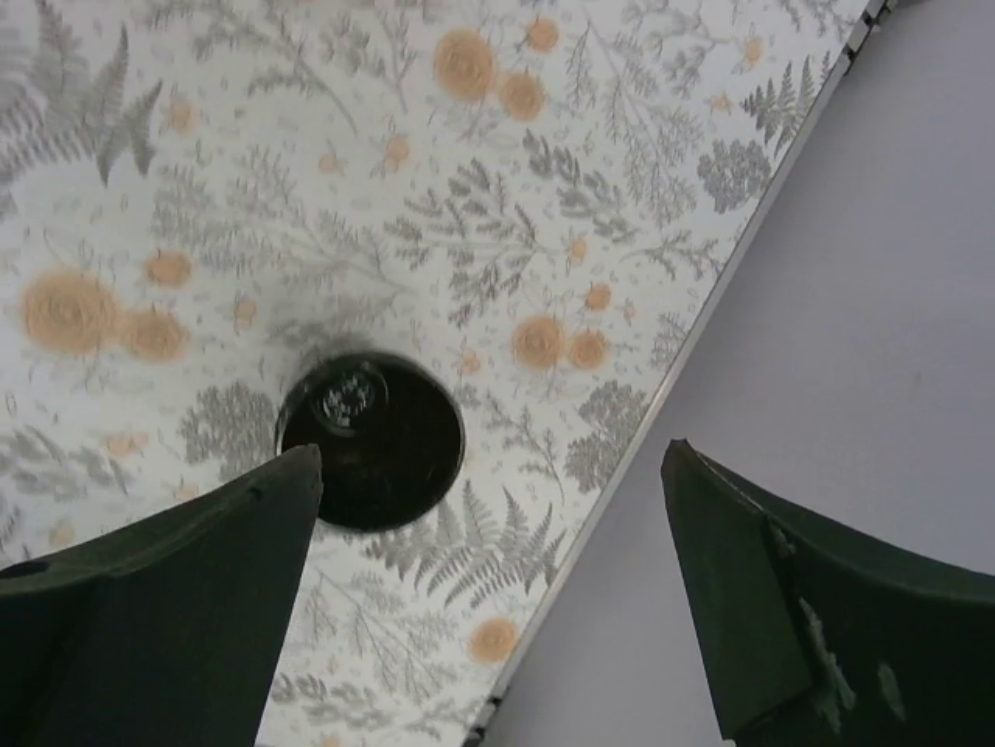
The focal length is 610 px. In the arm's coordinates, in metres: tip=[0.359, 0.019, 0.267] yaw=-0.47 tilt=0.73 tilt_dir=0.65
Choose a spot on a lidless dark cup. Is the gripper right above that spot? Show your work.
Lidless dark cup: at (372, 441)
Going straight down, the gripper lands at: (347, 324)
Gap right in the image ≈ -0.001 m
Gap up in the image ≈ -0.048 m
Image right, in the arm's axes = (cos(yaw), sin(yaw)) = (cos(-0.47), sin(-0.47)) = (0.892, -0.453)
Image up, in the arm's axes = (-sin(yaw), cos(yaw)) = (0.453, 0.892)
Move = gap right * image right + gap up * image up = -0.001 * (0.892, -0.453) + (-0.048) * (0.453, 0.892) = (-0.023, -0.042) m
Target = tip + move = (0.359, 0.019) + (-0.023, -0.042) = (0.336, -0.023) m
Distance to move = sqrt((-0.023)^2 + (-0.042)^2) = 0.048 m
Lined up (within 0.02 m)? 0.048 >= 0.02, so no
